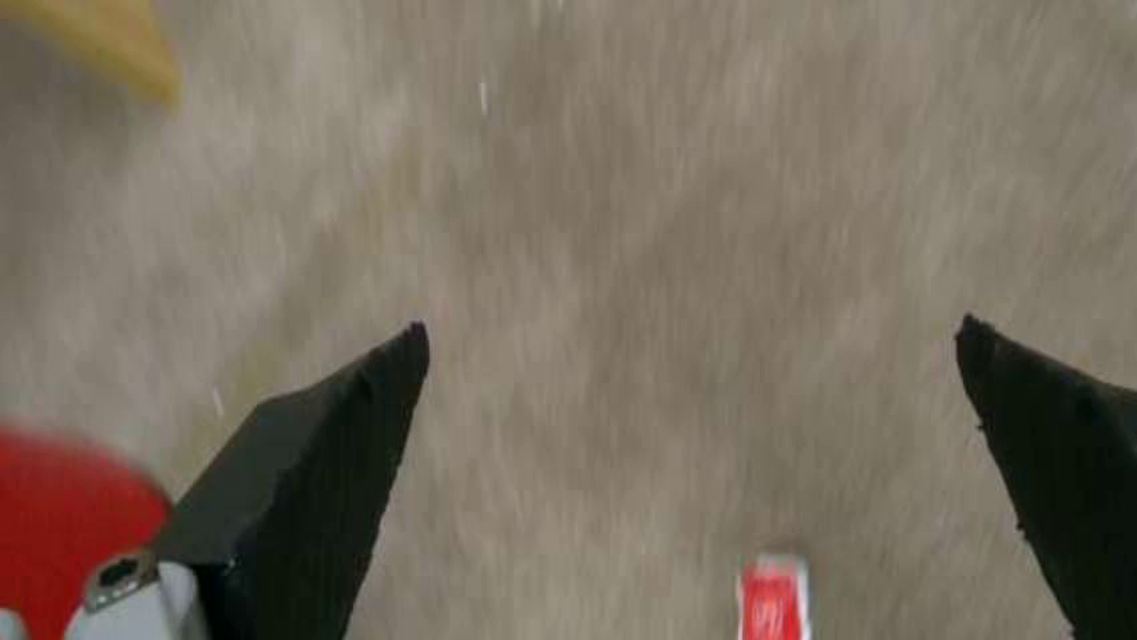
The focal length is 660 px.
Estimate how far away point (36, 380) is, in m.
0.680
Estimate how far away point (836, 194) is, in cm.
40.9
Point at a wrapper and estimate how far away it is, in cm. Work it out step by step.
Position in the image: (773, 615)
Opposite edges: (739, 617), (809, 617)
Size in pixels = 809 − 739 = 70 px
Actual size ≈ 4.0 cm
Distance = focal length × actual size / size in pixels = 660 × 4.0 / 70 = 37.7 cm
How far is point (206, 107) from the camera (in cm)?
65.8
